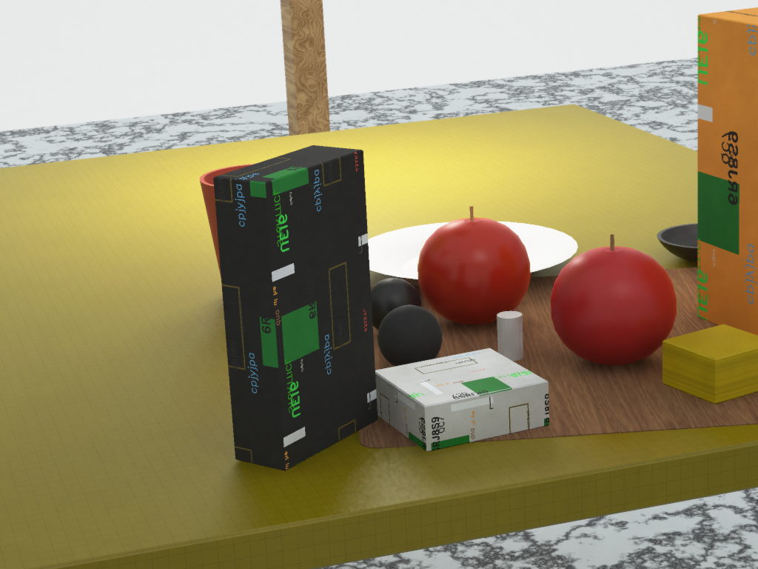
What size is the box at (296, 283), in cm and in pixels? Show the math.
True size ≈ 17.6 cm
Edge pixels: (287, 153), (310, 457)
Size in the image = √((310 - 287)² + (457 - 153)²) = 305 px
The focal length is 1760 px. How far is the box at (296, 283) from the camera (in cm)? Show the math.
Distance from the camera = focal length · true size / size in the image = 1760 · 17.6 / 305 = 101.6 cm
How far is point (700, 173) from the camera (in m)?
1.206
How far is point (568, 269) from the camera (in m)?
1.136
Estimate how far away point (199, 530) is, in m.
0.931
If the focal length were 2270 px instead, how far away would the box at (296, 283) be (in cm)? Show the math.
Distance from the camera = focal length · true size / size in the image = 2270 · 17.6 / 305 = 131.0 cm
